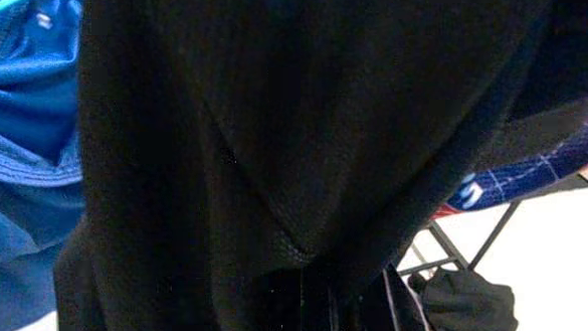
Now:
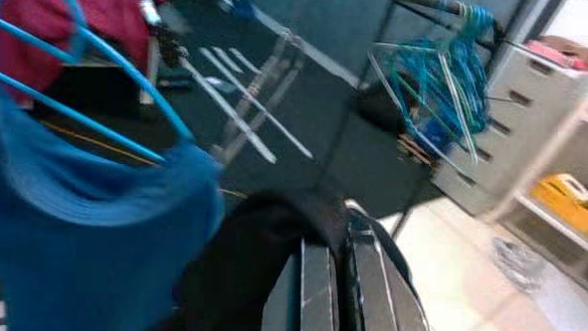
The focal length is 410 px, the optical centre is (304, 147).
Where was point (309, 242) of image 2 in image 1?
on the gripper
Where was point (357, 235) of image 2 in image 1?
on the gripper
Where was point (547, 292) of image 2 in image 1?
out of view
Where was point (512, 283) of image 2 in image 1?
out of view
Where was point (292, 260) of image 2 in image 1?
on the gripper
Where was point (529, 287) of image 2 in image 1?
out of view
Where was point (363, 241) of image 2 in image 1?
on the gripper
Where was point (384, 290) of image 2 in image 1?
on the gripper
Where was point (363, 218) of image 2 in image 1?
on the gripper
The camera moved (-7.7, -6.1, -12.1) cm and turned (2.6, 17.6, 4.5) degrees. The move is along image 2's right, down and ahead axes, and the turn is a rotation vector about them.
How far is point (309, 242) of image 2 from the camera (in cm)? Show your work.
Match in image 1: it moves with the camera, so can't triangulate
Depth by eye ≈ 9.0 cm
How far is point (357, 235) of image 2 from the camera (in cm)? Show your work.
Match in image 1: it moves with the camera, so can't triangulate
Depth by eye ≈ 9.4 cm
